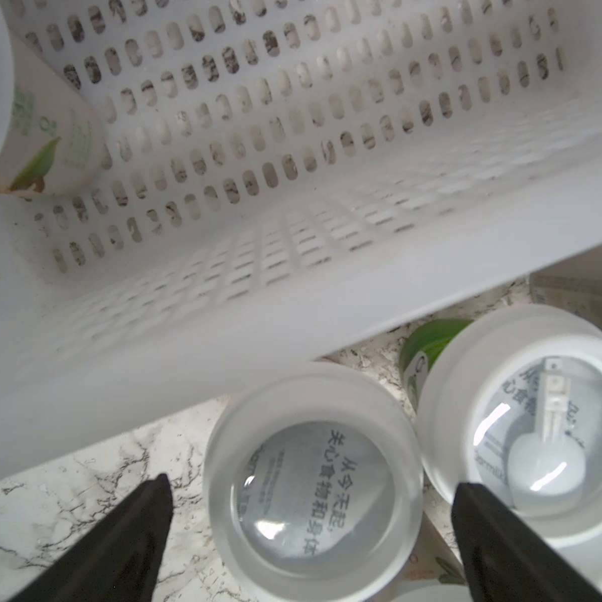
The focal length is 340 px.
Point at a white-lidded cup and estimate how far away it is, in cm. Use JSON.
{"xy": [350, 454], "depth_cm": 9.7}
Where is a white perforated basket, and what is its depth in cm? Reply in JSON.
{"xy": [360, 157], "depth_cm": 15.6}
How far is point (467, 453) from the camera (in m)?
0.097
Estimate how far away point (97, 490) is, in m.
0.177
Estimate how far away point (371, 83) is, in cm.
15.4
